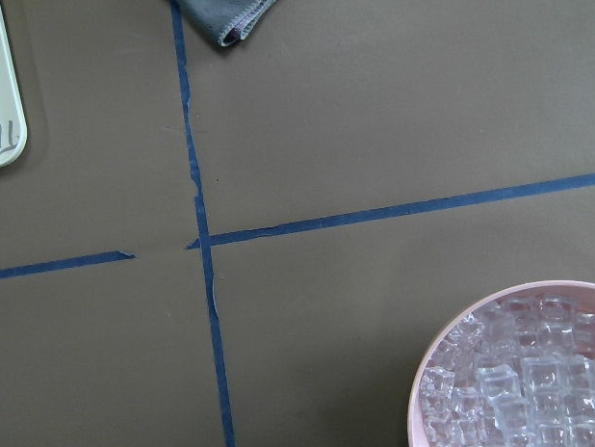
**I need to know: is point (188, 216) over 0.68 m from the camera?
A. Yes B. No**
B

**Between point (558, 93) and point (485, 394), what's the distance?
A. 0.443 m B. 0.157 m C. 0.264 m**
C

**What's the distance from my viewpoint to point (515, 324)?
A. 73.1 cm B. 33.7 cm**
B

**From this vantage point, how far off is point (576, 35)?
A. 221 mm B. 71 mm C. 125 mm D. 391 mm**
D

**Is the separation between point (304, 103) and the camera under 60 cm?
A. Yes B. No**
A

